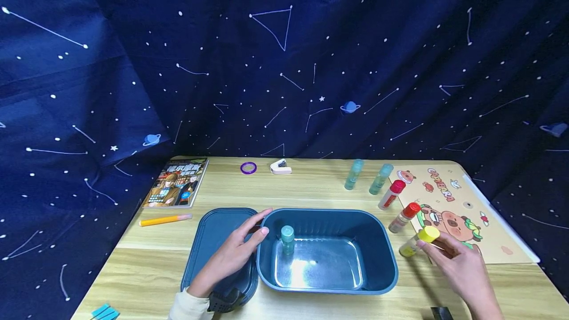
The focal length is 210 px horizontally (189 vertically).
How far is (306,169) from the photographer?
69.8 centimetres

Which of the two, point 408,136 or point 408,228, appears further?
point 408,136

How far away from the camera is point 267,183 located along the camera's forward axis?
0.656m

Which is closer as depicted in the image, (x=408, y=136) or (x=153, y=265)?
(x=153, y=265)

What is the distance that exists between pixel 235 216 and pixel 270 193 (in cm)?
12.4

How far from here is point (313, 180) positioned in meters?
0.664

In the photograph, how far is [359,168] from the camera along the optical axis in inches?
22.16

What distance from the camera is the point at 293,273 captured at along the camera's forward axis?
46.6cm

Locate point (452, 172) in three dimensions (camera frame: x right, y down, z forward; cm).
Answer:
(54.8, 4.3, 66.9)

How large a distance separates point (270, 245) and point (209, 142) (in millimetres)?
390

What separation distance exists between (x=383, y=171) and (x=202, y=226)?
19.61 inches

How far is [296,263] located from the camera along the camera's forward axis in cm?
48.3

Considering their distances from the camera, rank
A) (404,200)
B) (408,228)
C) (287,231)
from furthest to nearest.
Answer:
(404,200), (408,228), (287,231)

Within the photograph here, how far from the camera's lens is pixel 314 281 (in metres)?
0.458

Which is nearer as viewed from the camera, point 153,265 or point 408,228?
point 153,265

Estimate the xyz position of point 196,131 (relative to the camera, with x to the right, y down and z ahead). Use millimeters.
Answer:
(-259, -98, 634)

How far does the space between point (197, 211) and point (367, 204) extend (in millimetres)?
479

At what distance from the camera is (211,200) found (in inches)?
24.20

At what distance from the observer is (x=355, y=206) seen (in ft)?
1.927

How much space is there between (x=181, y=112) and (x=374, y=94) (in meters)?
0.473

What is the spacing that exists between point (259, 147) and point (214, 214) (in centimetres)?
26.6

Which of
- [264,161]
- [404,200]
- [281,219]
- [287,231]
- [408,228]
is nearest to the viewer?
[287,231]

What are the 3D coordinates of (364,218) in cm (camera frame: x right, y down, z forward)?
(17.5, 13.6, 44.1)
